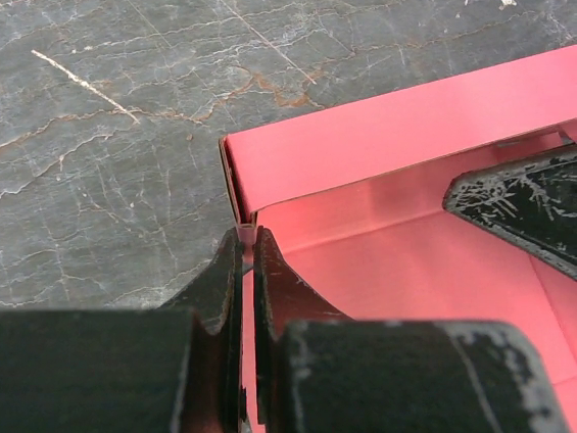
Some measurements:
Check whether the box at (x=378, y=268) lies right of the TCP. Yep.
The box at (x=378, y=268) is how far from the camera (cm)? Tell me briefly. Measured from the camera, the box at (x=378, y=268) is 17.4 cm away.
